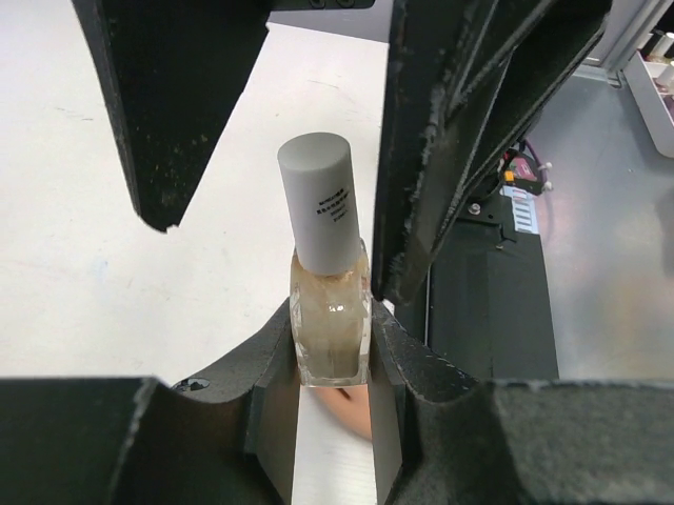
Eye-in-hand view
Query: In the robot's view, is the white cap seen at (314, 160) wider than 3.3 cm? (Y/N)
Result: N
Query: With respect to the picture, does the white cap seen at (314, 160) head down or up to reach the bottle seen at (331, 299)?
Result: down
